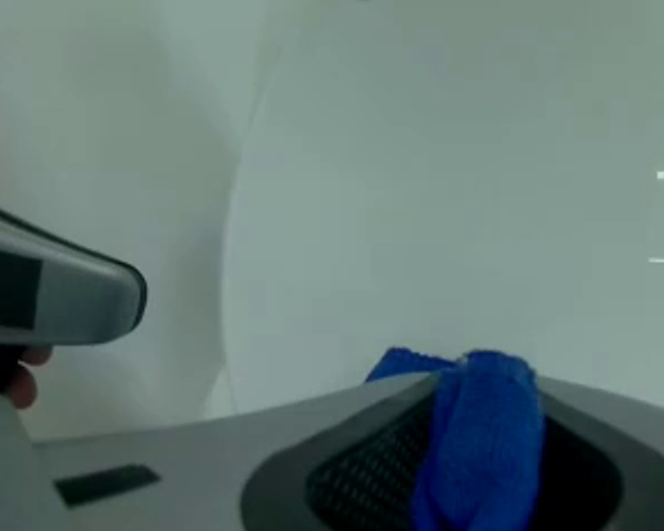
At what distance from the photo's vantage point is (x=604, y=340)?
109 millimetres

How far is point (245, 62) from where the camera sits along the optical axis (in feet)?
1.453

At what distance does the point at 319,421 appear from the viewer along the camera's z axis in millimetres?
83

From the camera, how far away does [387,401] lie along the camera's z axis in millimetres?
96

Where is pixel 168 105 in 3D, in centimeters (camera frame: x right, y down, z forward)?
(-24.8, -21.4, 47.4)

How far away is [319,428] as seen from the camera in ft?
0.261

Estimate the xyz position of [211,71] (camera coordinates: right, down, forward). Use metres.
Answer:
(-0.187, -0.260, 0.457)

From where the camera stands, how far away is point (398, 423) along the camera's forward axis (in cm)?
8.6

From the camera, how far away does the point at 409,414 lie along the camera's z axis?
3.54 inches

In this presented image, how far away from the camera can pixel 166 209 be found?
0.462m

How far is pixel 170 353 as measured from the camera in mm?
484

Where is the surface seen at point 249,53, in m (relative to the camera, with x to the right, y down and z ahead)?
(-0.133, -0.283, 0.442)
